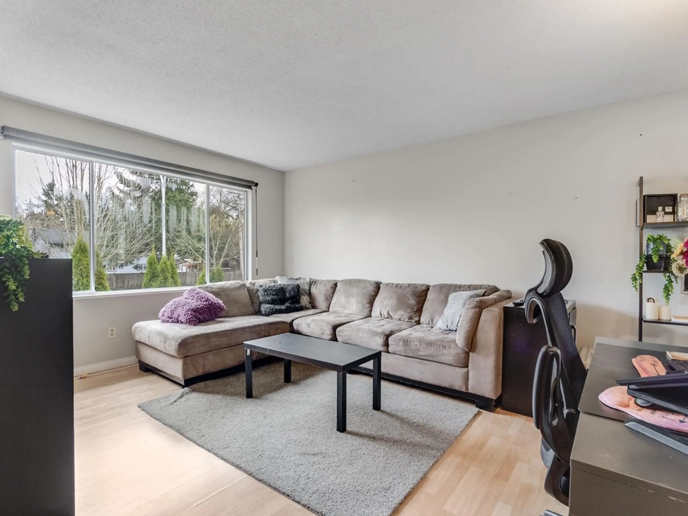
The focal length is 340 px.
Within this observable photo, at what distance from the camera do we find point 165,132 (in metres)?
3.74

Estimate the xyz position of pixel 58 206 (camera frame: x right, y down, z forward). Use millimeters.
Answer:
(-2725, -483, 3353)

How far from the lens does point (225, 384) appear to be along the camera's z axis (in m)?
3.00

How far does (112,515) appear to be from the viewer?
1493 mm

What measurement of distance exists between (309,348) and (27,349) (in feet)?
5.34

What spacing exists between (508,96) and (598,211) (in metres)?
1.28

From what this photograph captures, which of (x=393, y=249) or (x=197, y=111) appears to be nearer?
(x=197, y=111)

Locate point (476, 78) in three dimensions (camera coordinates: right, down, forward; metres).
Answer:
(0.98, -1.31, 2.56)

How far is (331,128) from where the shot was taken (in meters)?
3.60

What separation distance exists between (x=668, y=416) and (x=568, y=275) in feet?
1.72

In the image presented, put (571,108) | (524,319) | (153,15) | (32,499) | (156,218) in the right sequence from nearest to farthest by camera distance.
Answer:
1. (32,499)
2. (153,15)
3. (524,319)
4. (571,108)
5. (156,218)

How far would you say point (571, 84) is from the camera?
2627 mm

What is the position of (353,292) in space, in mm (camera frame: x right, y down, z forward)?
(122, 435, 4237)

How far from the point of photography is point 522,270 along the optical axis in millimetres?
3346

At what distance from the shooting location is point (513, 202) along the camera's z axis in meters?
3.41

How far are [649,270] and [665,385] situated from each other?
2.33m

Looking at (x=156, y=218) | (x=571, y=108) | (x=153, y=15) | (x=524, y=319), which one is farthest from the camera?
(x=156, y=218)

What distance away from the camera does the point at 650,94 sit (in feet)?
9.07

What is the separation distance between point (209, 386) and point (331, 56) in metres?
2.75

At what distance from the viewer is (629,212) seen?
9.30ft

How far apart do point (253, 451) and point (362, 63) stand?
2.57m

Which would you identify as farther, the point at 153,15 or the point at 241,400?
the point at 241,400

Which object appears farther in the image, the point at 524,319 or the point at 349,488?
the point at 524,319
